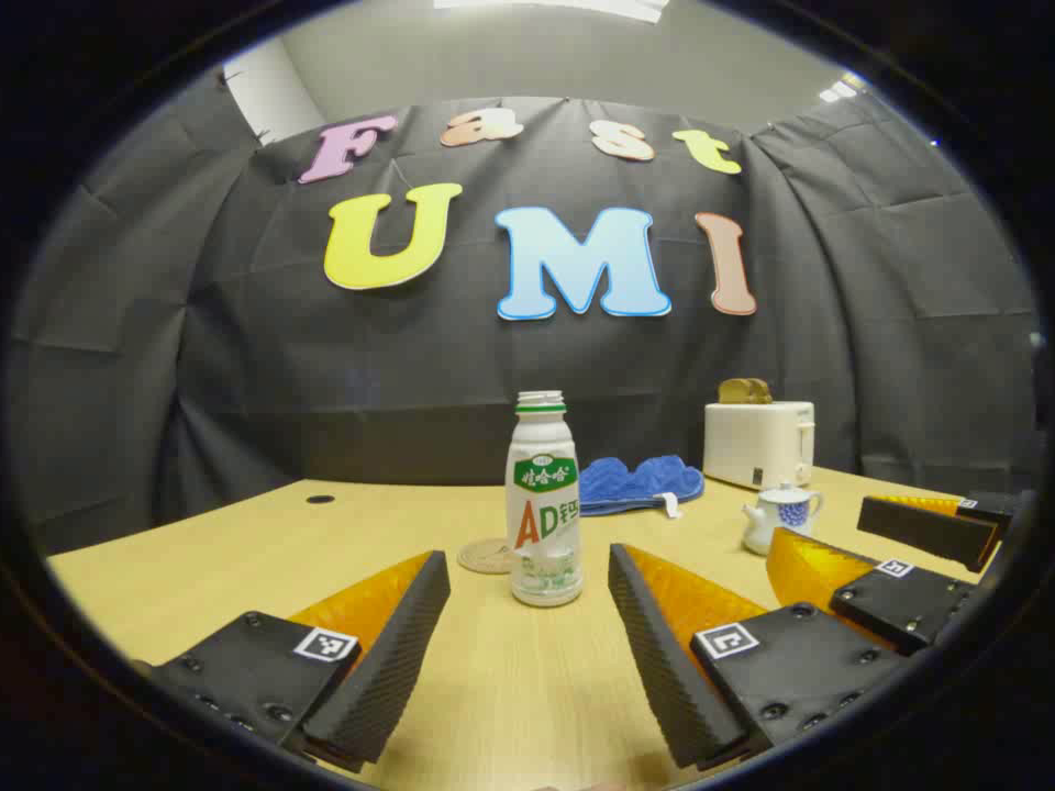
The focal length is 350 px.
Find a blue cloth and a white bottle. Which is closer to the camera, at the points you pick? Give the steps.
Blue cloth: pixel (615, 490), depth ~ 48.7 cm
White bottle: pixel (543, 465), depth ~ 24.5 cm
Depths: 24.5 < 48.7
Closer to the camera: white bottle
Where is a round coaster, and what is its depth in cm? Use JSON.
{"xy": [484, 556], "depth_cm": 35.8}
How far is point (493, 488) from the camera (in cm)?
66.3
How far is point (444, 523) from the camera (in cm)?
47.4
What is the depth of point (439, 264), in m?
0.67
